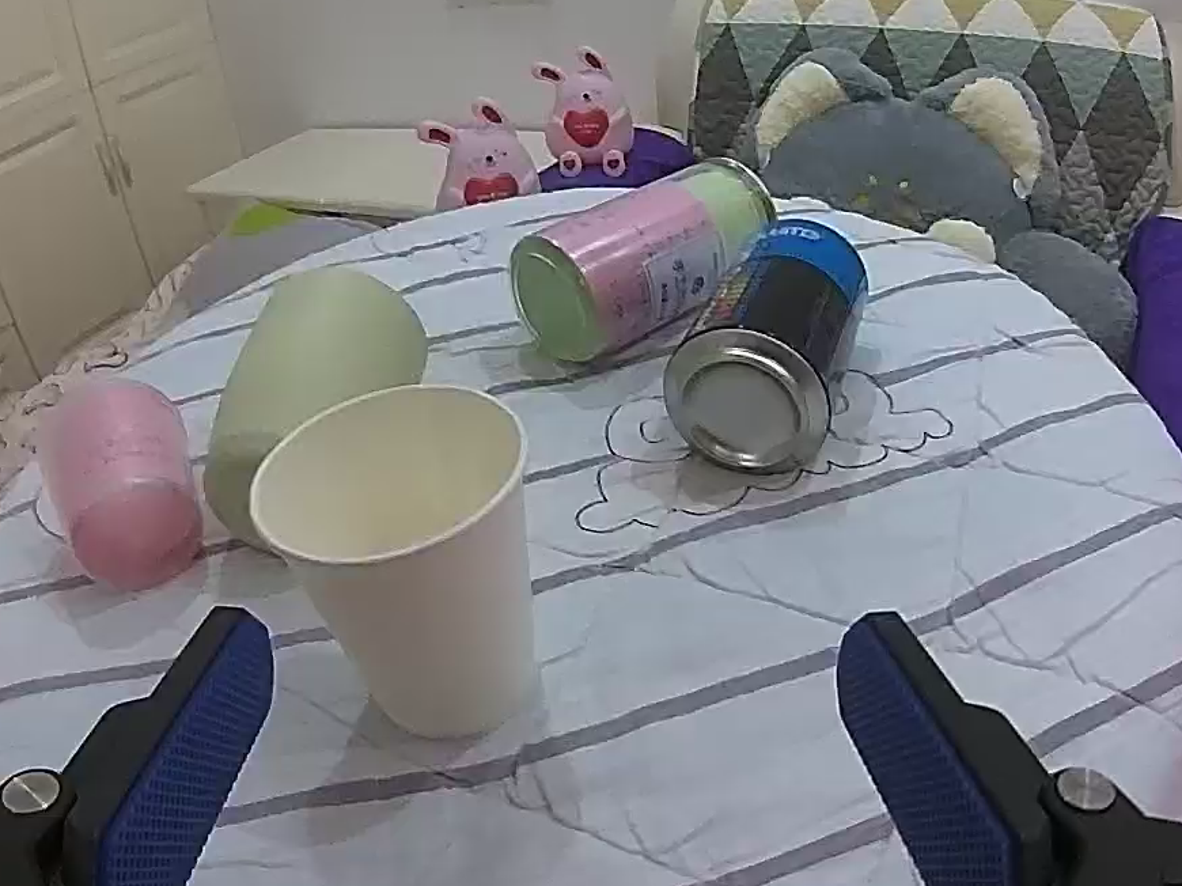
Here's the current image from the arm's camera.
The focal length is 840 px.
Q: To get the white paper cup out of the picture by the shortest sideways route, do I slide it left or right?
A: Left
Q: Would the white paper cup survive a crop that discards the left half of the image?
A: No
